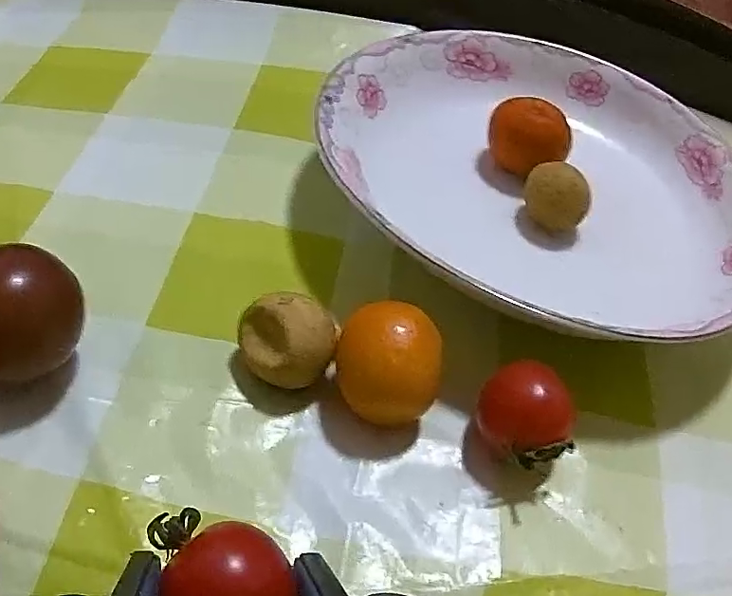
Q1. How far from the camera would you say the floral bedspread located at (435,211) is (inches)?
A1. No floral bedspread visible

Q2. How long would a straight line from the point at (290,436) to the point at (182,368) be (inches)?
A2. 1.5 in

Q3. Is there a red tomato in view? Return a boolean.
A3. True

